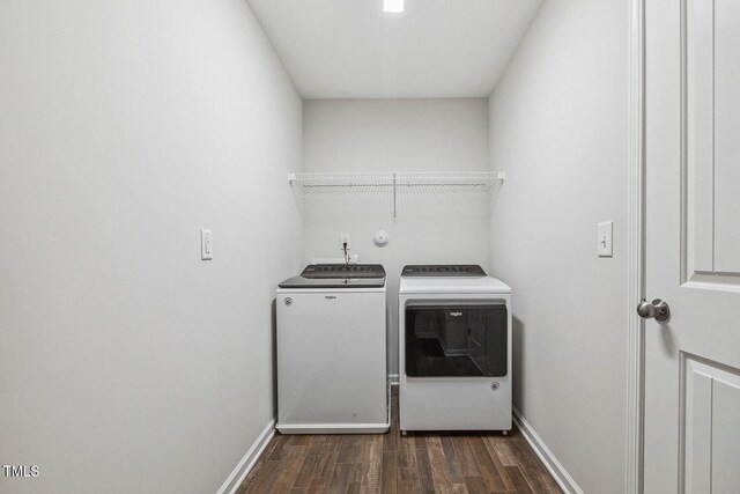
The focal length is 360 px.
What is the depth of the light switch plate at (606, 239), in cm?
123.9
